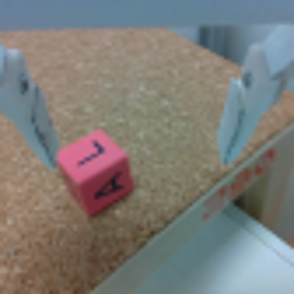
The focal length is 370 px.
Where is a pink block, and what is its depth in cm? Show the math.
Location: (92, 169)
Edge pixels: (77, 140), (115, 199)
Size in the image = sqrt((115 - 77)**2 + (199 - 140)**2) = 70 px
Actual size ~ 4.6 cm
Depth = focal length * actual size / size in the image = 370 * 4.6 / 70 = 24.3 cm
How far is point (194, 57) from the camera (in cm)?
35.2
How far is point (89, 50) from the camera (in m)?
0.376
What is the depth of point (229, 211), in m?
0.365
